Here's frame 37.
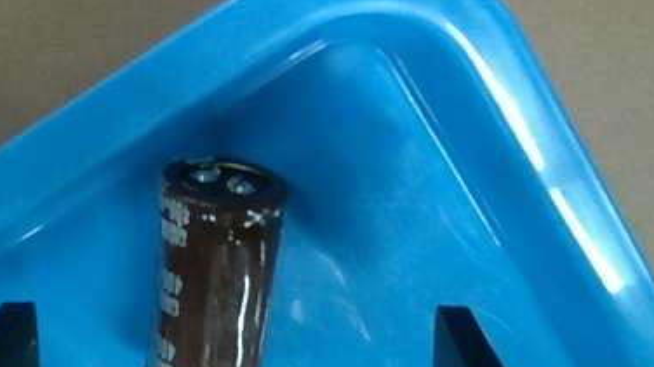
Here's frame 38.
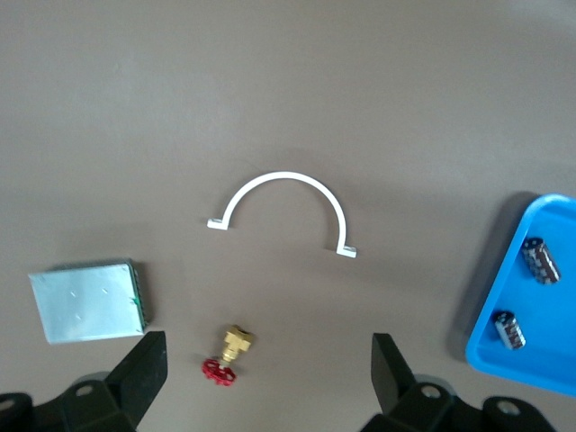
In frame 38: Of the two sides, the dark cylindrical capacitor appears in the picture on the right.
